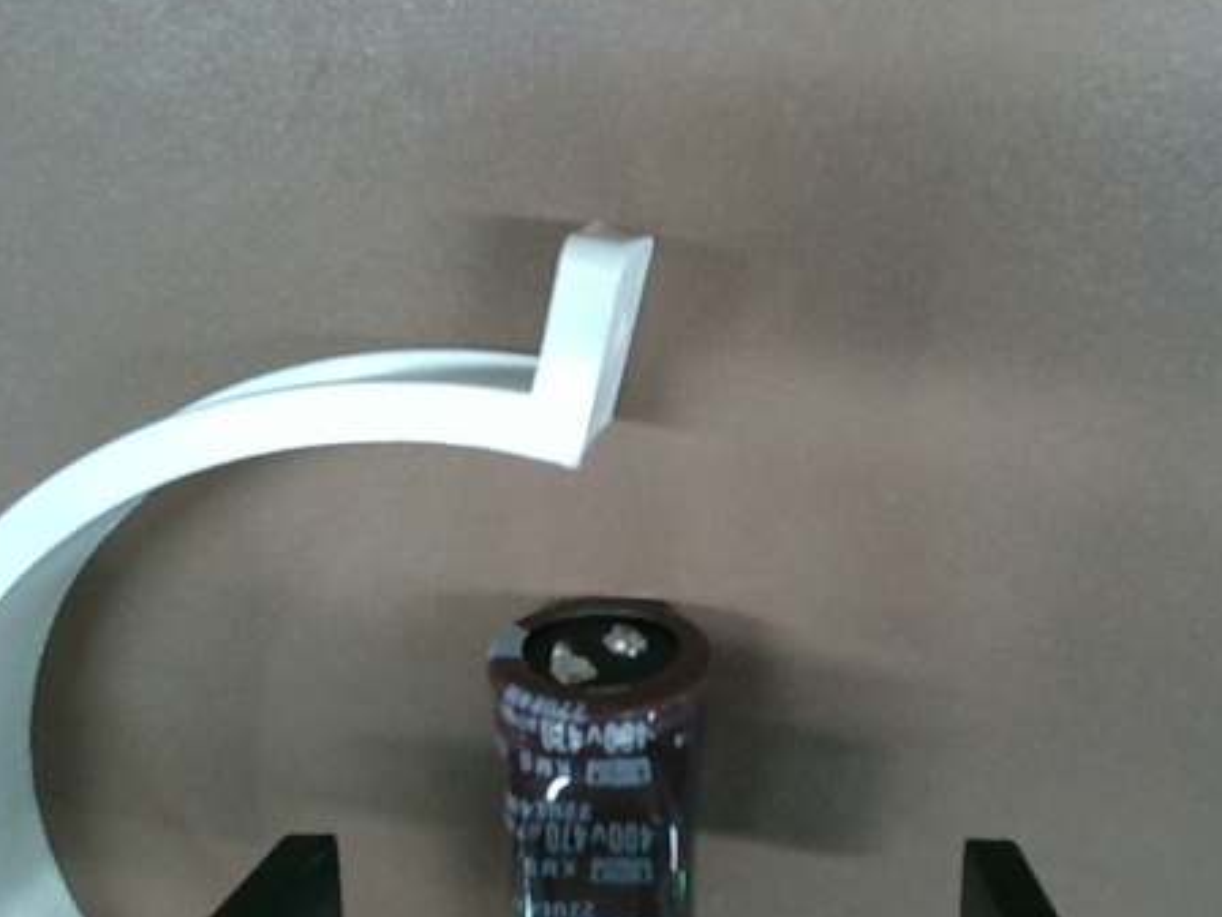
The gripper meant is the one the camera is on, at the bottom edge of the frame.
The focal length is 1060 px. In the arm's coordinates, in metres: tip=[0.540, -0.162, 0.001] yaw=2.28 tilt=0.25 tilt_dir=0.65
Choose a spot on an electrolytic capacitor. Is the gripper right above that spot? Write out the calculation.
Electrolytic capacitor: at (600, 834)
Going straight down, the gripper lands at: (650, 897)
Error right in the picture ~ -0.004 m
Error up in the picture ~ 0.027 m
Picture right, in the arm's axes = (cos(yaw), sin(yaw)) = (cos(2.28), sin(2.28)) = (-0.651, 0.759)
Picture up, in the arm's axes = (-sin(yaw), cos(yaw)) = (-0.759, -0.651)
Move = error right * picture right + error up * picture up = -0.004 * (-0.651, 0.759) + 0.027 * (-0.759, -0.651) = (-0.018, -0.021) m
Target = tip + move = (0.540, -0.162) + (-0.018, -0.021) = (0.522, -0.183) m
Distance to move = sqrt((-0.018)**2 + (-0.021)**2) = 0.028 m
Lined up (within 0.02 m)? 0.028 >= 0.02, so no
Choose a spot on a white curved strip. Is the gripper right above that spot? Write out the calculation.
White curved strip: at (80, 542)
Going straight down, the gripper lands at: (650, 897)
Error right in the picture ~ -0.072 m
Error up in the picture ~ 0.063 m
Picture right, in the arm's axes = (cos(yaw), sin(yaw)) = (cos(2.28), sin(2.28)) = (-0.651, 0.759)
Picture up, in the arm's axes = (-sin(yaw), cos(yaw)) = (-0.759, -0.651)
Move = error right * picture right + error up * picture up = -0.072 * (-0.651, 0.759) + 0.063 * (-0.759, -0.651) = (-0.001, -0.096) m
Target = tip + move = (0.540, -0.162) + (-0.001, -0.096) = (0.539, -0.258) m
Distance to move = sqrt((-0.001)**2 + (-0.096)**2) = 0.096 m
Lined up (within 0.02 m)? 0.096 >= 0.02, so no
